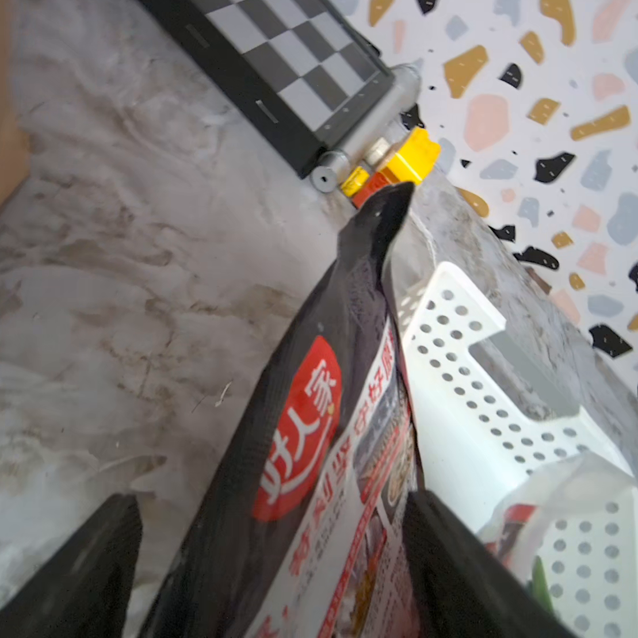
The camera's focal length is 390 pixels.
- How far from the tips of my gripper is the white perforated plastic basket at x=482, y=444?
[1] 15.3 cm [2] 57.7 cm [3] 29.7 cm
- [3] 29.7 cm
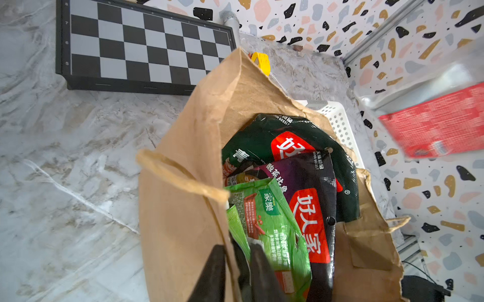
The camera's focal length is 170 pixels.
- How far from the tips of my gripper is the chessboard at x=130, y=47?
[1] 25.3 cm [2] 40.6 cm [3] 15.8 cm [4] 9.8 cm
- [2] 40.6 cm
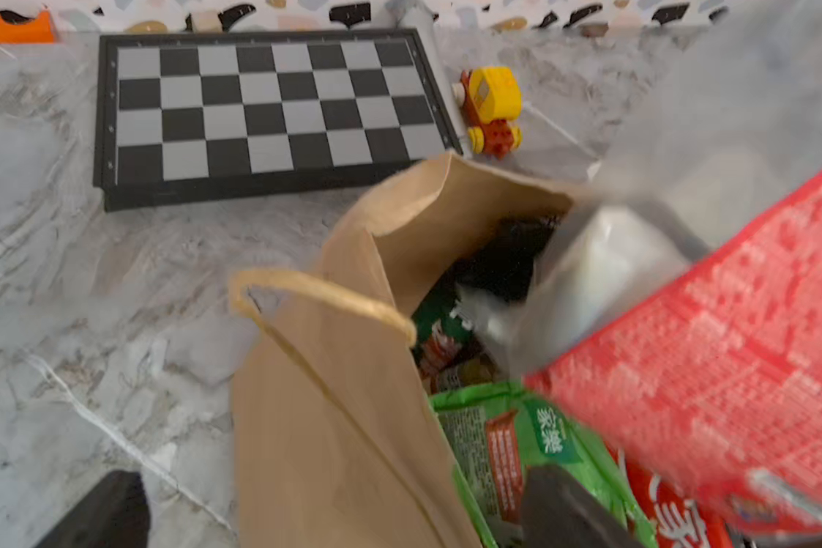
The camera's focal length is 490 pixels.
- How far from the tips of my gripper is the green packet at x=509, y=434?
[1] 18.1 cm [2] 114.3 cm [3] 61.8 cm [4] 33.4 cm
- [1] 18.1 cm
